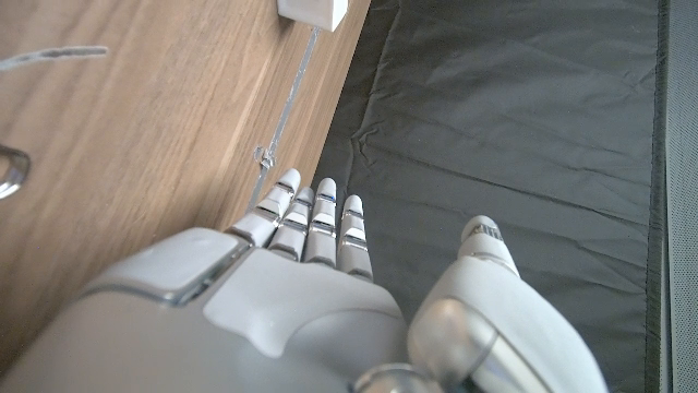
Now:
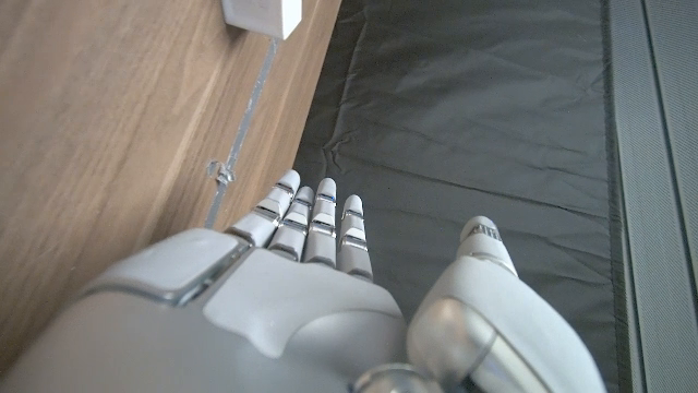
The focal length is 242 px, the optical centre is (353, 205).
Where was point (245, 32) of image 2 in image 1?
[293, 22]
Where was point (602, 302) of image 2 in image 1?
[633, 312]
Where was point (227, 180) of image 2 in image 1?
[269, 165]
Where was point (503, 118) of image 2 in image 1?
[538, 114]
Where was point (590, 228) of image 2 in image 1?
[626, 235]
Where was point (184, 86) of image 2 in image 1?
[242, 75]
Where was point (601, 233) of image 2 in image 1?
[638, 240]
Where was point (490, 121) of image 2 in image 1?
[524, 117]
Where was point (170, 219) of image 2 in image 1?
[223, 198]
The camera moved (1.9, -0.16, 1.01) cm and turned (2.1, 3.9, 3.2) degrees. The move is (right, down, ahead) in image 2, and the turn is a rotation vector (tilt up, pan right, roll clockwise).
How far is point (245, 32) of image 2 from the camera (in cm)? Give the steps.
Match in image 1: (293, 22)
Lens distortion: small, but non-square pixels can throw off triangulation
Depth ≈ 24.3 cm
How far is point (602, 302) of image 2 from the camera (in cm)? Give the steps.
Match in image 1: (633, 312)
Lens distortion: small, but non-square pixels can throw off triangulation
Depth ≈ 58.6 cm
